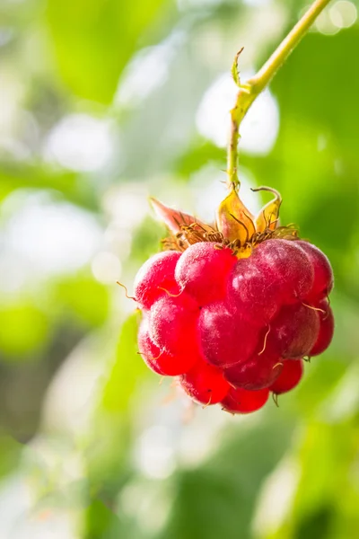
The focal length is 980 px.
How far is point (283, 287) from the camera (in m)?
0.085
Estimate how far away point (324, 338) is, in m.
0.093
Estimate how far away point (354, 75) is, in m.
0.145
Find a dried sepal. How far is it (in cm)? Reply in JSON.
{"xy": [175, 217], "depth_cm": 9.8}
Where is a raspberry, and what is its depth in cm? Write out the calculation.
Location: (233, 306)
Edges: (214, 403), (275, 193)
Size in the image = sqrt((275 - 214)^2 + (403 - 193)^2) = 219 px
Physical size ≈ 1.9 cm
Depth = focal length * physical size / size in the image = 980 * 1.9 / 219 = 8.5 cm
